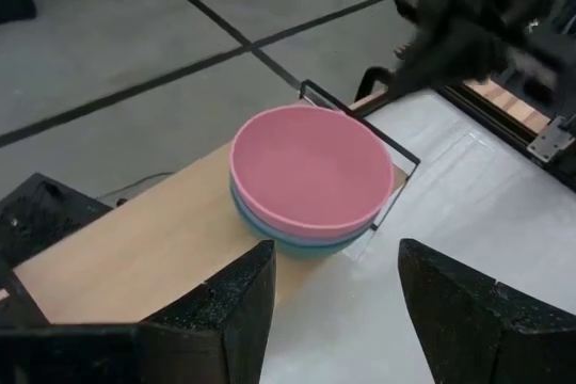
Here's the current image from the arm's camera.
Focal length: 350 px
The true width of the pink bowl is 0.146 m.
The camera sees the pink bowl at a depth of 0.360 m.
